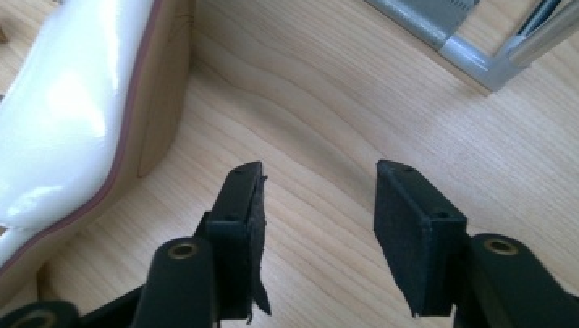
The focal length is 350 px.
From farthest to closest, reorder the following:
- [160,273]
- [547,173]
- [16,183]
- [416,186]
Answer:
[547,173], [16,183], [416,186], [160,273]

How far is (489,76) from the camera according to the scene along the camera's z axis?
0.170 m

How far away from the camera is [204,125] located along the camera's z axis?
0.600 ft

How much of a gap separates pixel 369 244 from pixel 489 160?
0.239 feet

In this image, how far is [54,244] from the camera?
0.139 metres

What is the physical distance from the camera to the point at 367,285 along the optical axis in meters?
0.171

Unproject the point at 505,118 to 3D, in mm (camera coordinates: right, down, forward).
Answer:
(109, -23, 176)

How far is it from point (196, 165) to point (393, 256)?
119 mm

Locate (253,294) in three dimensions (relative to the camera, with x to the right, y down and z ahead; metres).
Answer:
(-0.008, 0.029, 0.077)

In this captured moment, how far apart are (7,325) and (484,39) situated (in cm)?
21.1

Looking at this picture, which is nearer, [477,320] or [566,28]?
[477,320]

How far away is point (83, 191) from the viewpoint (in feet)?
0.387

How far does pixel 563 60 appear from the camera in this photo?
0.177 metres

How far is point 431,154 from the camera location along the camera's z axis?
176 millimetres

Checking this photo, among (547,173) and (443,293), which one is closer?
(443,293)

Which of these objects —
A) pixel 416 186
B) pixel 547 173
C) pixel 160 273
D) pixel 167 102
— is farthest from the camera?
pixel 547 173

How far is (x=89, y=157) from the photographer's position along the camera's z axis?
4.50 inches

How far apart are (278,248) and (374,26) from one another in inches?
4.92

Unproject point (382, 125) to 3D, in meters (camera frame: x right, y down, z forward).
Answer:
(0.047, -0.020, 0.178)

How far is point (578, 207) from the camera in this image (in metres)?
0.170

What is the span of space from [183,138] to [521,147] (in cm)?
17.1

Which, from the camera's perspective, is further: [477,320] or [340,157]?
[340,157]

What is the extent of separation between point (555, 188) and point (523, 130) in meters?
0.032
